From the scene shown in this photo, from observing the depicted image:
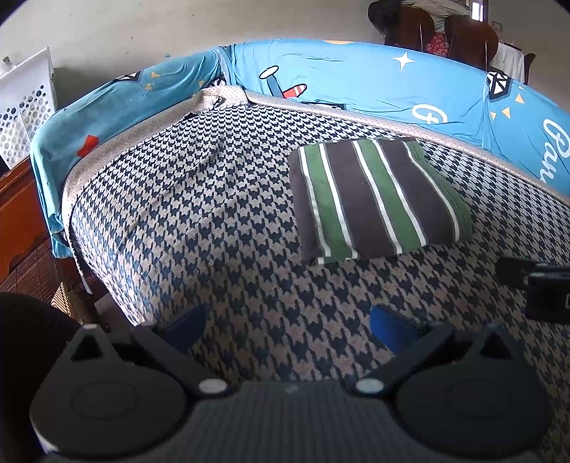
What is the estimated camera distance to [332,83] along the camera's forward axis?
52.6 cm

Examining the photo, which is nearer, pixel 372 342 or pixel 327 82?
pixel 372 342

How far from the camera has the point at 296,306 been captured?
0.760 feet

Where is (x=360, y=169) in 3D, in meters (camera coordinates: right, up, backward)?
(0.090, 0.098, -0.324)

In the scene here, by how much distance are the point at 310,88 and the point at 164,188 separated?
0.426 meters

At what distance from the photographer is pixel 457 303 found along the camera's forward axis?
218 millimetres

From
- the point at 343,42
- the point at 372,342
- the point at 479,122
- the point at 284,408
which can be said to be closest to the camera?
the point at 284,408

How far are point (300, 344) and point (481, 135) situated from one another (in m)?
0.505

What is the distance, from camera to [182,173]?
39.8 centimetres

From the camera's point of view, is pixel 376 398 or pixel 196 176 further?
pixel 196 176

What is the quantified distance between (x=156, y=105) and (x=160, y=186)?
308mm

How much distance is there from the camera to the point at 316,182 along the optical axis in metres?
0.333

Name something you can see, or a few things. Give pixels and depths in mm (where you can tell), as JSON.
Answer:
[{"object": "striped garment", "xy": [378, 196], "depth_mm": 296}, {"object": "white perforated laundry basket", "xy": [25, 107]}]

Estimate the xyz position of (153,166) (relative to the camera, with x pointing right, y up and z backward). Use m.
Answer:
(-0.246, 0.143, -0.415)

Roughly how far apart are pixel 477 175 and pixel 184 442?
0.484m

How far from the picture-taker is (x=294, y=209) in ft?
0.986

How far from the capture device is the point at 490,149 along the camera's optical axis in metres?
0.387

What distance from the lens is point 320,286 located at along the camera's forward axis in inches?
9.66
